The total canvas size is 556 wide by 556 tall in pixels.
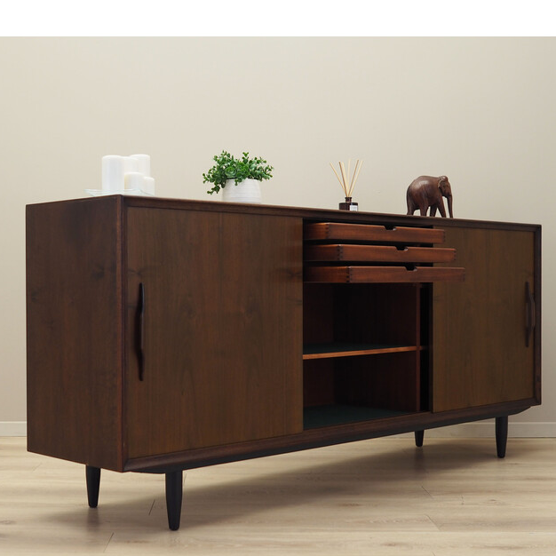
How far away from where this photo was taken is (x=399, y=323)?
2.80 meters

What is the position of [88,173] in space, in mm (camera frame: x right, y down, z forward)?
(-814, -448, 3504)

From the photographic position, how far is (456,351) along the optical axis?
280 cm

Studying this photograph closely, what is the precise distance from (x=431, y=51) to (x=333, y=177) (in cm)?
69

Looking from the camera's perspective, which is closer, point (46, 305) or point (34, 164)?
point (46, 305)

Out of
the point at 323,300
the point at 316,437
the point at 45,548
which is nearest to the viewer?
the point at 45,548

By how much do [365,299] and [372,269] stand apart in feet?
1.71

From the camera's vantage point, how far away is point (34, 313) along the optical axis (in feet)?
7.11

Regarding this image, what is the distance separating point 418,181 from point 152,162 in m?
1.18

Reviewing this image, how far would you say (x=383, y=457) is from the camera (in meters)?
3.08

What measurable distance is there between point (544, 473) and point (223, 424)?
4.29ft

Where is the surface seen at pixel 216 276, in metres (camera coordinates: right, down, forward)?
(-0.16, 0.00, 2.11)

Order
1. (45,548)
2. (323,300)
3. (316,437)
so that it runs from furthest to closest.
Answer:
(323,300), (316,437), (45,548)

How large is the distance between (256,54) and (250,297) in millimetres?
1668

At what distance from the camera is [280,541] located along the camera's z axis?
6.68 feet

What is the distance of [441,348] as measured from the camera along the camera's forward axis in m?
2.75

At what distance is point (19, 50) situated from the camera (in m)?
3.51

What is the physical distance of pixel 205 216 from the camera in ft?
6.85

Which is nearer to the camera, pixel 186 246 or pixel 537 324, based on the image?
pixel 186 246

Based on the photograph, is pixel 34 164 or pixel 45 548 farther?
pixel 34 164

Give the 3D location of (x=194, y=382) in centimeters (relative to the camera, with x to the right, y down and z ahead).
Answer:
(-21, 27, 207)

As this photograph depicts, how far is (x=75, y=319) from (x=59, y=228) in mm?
238

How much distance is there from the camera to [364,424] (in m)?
2.52
